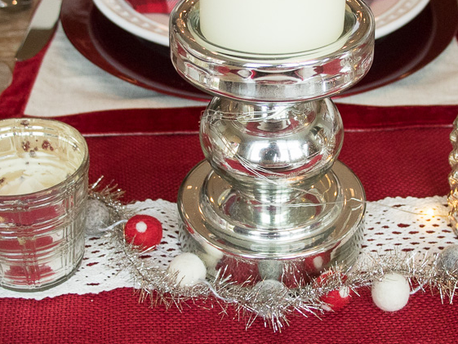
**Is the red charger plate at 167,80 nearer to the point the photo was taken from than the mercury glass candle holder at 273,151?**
No.

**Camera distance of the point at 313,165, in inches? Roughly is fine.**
28 in.

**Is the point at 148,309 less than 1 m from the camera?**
Yes.

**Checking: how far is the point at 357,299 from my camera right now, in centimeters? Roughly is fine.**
73 cm.

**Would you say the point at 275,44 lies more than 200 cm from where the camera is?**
No.

